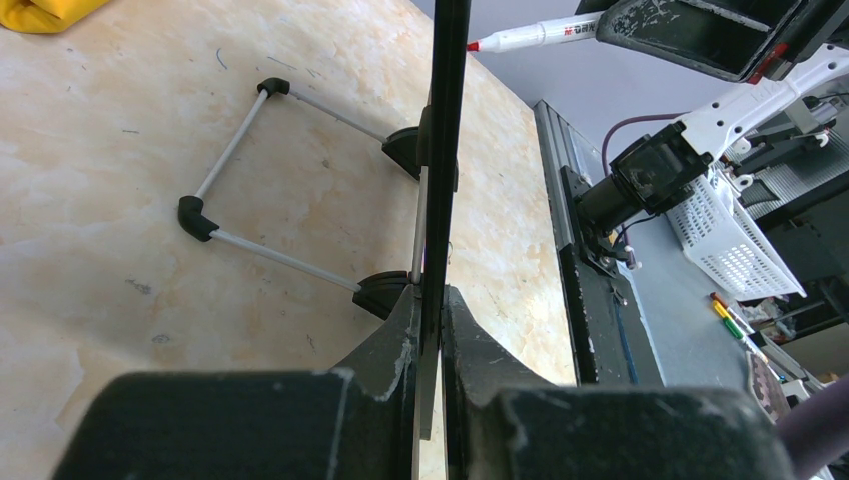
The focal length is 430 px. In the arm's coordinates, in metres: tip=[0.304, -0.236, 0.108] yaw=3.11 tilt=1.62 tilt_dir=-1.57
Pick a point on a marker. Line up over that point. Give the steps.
Marker: at (531, 34)
Going straight down, the gripper lands at: (313, 396)
Gap right in the image ~ 0.007 m
Gap up in the image ~ 0.102 m
Image right, in the arm's axes = (cos(yaw), sin(yaw)) = (cos(3.11), sin(3.11)) = (-1.000, 0.032)
Image up, in the arm's axes = (-sin(yaw), cos(yaw)) = (-0.032, -1.000)
Move = gap right * image right + gap up * image up = 0.007 * (-1.000, 0.032) + 0.102 * (-0.032, -1.000) = (-0.010, -0.102) m
New position = tip + move = (0.304, -0.236) + (-0.010, -0.102) = (0.294, -0.338) m
Distance to move = sqrt((-0.010)**2 + (-0.102)**2) = 0.102 m
Lined up to begin with (within 0.02 m)? 0.102 >= 0.02, so no
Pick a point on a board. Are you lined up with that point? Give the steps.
Board: at (448, 121)
Going straight down, the gripper lands at: (313, 396)
Gap right in the image ~ -0.041 m, after correcting for the viewing angle (in raw pixels, the point is right of the landing spot)
Gap up in the image ~ -0.014 m, after correcting for the viewing angle (in raw pixels, the point is above the landing spot)
Image right, in the arm's axes = (cos(yaw), sin(yaw)) = (cos(3.11), sin(3.11)) = (-1.000, 0.032)
Image up, in the arm's axes = (-sin(yaw), cos(yaw)) = (-0.032, -1.000)
Move = gap right * image right + gap up * image up = -0.041 * (-1.000, 0.032) + (-0.014) * (-0.032, -1.000) = (0.041, 0.013) m
New position = tip + move = (0.304, -0.236) + (0.041, 0.013) = (0.345, -0.223) m
Distance to move = sqrt(0.041**2 + 0.013**2) = 0.043 m
Lined up (within 0.02 m)? 0.043 >= 0.02, so no
